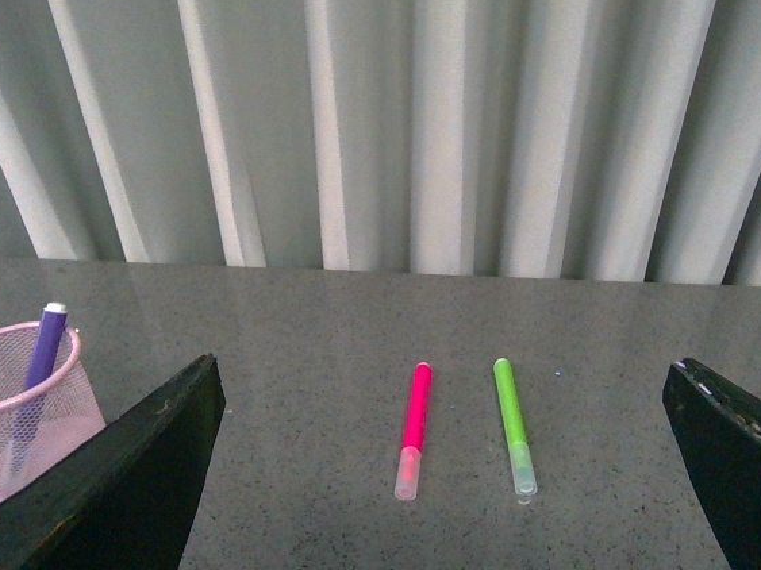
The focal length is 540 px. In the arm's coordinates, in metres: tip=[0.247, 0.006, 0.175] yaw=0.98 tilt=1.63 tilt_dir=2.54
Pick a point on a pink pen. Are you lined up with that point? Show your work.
Pink pen: pixel (414, 428)
Spot straight below the gripper: below the image
Gap right in the image ≈ 0.003 m
Gap up in the image ≈ 0.232 m
Image right, in the arm's axes = (cos(yaw), sin(yaw)) = (cos(0.98), sin(0.98)) = (0.557, 0.830)
Image up, in the arm's axes = (-sin(yaw), cos(yaw)) = (-0.830, 0.557)
Move = gap right × image right + gap up × image up = 0.003 × (0.557, 0.830) + 0.232 × (-0.830, 0.557) = (-0.191, 0.132) m
Target = tip + move = (0.247, 0.006) + (-0.191, 0.132) = (0.056, 0.138) m
Distance to move = √((-0.191)² + 0.132²) = 0.232 m
Lined up (within 0.02 m)? 0.232 ≥ 0.02, so no
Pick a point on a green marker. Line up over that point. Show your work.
Green marker: pixel (512, 438)
Spot straight below the gripper: below the image
Gap right in the image ≈ 0.079 m
Gap up in the image ≈ 0.224 m
Image right, in the arm's axes = (cos(yaw), sin(yaw)) = (cos(0.98), sin(0.98)) = (0.557, 0.830)
Image up, in the arm's axes = (-sin(yaw), cos(yaw)) = (-0.830, 0.557)
Move = gap right × image right + gap up × image up = 0.079 × (0.557, 0.830) + 0.224 × (-0.830, 0.557) = (-0.142, 0.190) m
Target = tip + move = (0.247, 0.006) + (-0.142, 0.190) = (0.105, 0.196) m
Distance to move = √((-0.142)² + 0.190²) = 0.237 m
Lined up already (within 0.02 m)? 0.237 ≥ 0.02, so no
